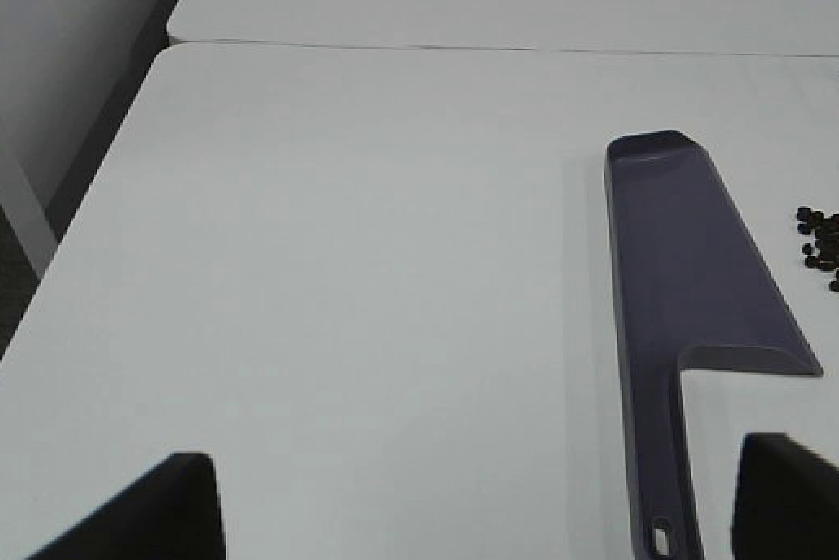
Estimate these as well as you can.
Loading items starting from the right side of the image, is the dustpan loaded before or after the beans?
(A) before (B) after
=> B
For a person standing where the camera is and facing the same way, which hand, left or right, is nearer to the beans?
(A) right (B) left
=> A
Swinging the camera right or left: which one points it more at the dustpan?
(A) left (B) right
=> B
